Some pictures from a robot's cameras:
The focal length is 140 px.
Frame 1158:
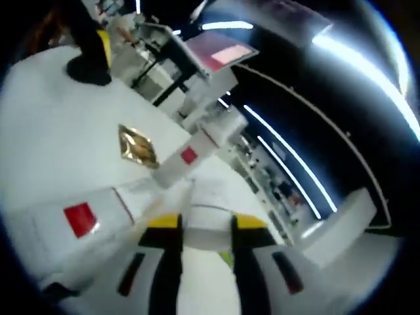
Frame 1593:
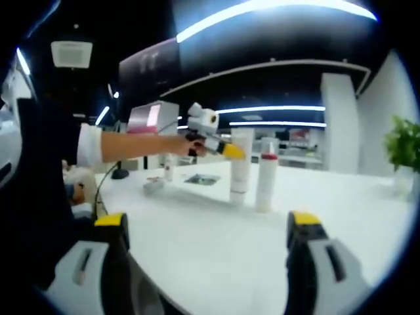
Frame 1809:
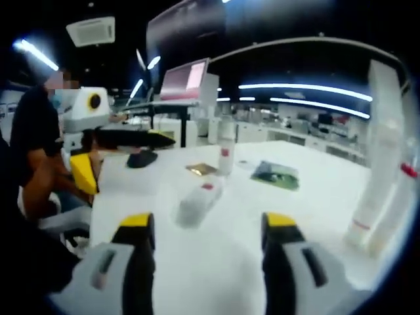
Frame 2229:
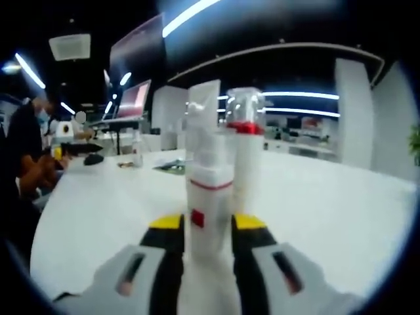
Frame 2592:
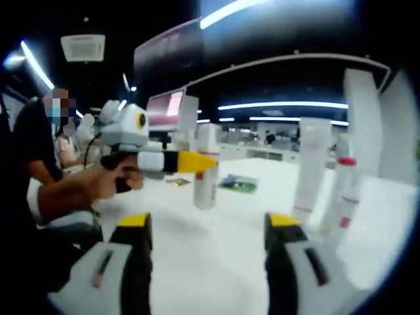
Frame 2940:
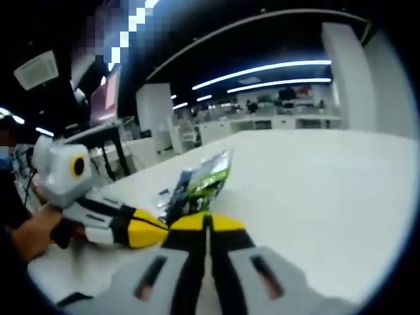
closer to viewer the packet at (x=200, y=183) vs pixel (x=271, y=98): the packet at (x=200, y=183)
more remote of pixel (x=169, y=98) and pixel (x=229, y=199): pixel (x=169, y=98)
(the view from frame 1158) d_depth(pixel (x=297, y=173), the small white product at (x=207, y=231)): 4.279m
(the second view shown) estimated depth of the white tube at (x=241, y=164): 0.315m
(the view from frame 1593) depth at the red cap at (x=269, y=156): 0.273m
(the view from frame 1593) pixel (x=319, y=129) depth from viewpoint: 3.897m
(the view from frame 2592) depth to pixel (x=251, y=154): 2.859m
